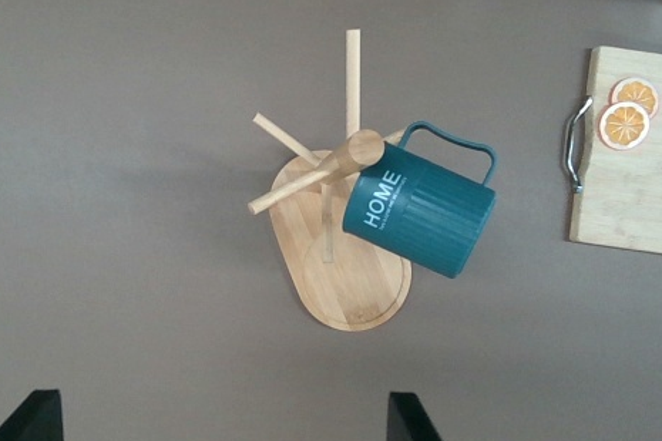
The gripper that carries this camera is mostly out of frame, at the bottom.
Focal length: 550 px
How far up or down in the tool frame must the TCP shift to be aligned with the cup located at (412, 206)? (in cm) Shift 4.8 cm up.
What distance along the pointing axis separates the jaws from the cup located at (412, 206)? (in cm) Close to 24.8 cm.
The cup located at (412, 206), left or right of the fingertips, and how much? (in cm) Looks like 12.3 cm to the right.
